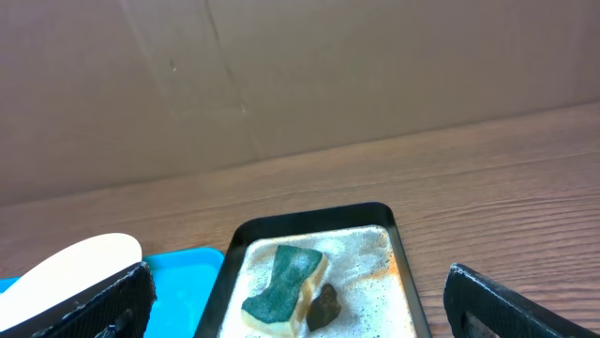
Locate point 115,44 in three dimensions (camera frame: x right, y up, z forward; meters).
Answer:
(-0.338, 0.229, 0.562)

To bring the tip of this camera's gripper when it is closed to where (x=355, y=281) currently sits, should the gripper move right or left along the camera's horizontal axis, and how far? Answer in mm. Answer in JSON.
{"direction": "right", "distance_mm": 58}

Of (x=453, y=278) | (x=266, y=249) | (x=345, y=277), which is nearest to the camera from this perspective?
(x=453, y=278)

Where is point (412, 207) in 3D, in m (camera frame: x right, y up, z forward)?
(0.151, -0.051, 0.399)

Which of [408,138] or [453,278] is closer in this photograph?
[453,278]

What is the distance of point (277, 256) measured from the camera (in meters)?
0.322

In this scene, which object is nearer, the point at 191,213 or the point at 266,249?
the point at 266,249

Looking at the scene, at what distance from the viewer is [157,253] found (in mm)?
440

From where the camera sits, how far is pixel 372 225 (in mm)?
361

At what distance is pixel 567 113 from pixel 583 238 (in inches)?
13.56

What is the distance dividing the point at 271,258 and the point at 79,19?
22.12 inches

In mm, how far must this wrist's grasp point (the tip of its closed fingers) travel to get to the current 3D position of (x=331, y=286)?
219

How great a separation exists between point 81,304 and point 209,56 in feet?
1.829

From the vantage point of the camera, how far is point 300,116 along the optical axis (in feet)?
1.981

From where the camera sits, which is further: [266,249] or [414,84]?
[414,84]

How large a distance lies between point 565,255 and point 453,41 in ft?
1.234

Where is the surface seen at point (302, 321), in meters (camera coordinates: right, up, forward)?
(0.004, -0.135, 0.265)

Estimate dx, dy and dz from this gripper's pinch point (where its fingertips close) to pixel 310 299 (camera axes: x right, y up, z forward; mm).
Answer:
(13, -89, 191)

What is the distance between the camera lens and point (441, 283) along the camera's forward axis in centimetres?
28.8

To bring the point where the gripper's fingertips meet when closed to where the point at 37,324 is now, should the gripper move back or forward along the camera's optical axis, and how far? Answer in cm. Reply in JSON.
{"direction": "back", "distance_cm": 3.6}

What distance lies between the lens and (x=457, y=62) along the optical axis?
529 mm

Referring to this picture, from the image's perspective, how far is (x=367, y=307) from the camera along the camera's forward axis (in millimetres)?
271

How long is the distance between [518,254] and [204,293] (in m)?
0.331

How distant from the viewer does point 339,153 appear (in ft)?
1.973

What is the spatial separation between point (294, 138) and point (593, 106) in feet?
1.753

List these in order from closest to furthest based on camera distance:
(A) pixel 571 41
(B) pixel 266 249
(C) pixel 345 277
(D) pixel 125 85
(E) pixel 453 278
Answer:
(E) pixel 453 278 < (C) pixel 345 277 < (B) pixel 266 249 < (A) pixel 571 41 < (D) pixel 125 85

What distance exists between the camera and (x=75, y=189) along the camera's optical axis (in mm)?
753
